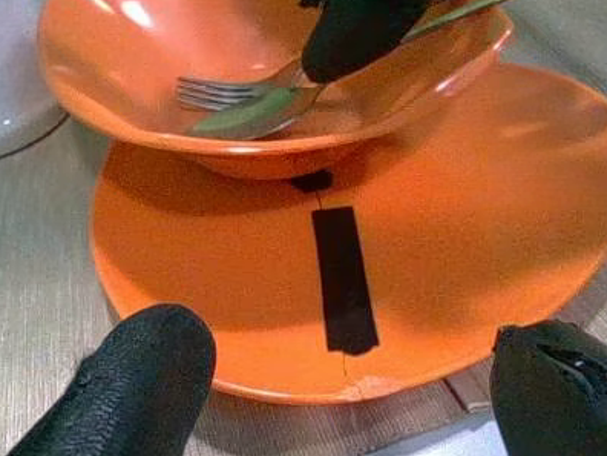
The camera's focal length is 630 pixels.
Operator: How far off is pixel (433, 178) from whoever took this picture? Use metres. Number only.
Robot: 0.262
Operator: Measure pixel (417, 65) to pixel (124, 392), straight line. Use metres. Number only.
Robot: 0.232
Operator: Checking: how far is pixel (235, 194) from my camera right now? Use metres. Number only.
Robot: 0.258
Operator: Depth to pixel (336, 367), please. Use metres. Number only.
Robot: 0.192
Operator: I'd like the distance from the camera to pixel (417, 65). Use metres. Number only.
Robot: 0.274
Operator: What depth would a depth sensor at the camera report for pixel (31, 378)? Use metres. Number only.
Robot: 0.208
Operator: Tell me how far into the scene pixel (342, 406) sits, measured from the camera. Use metres. Number only.
Robot: 0.190
Operator: What's the z-distance of pixel (124, 392) from the camera? Use metres. Number only.
Robot: 0.071
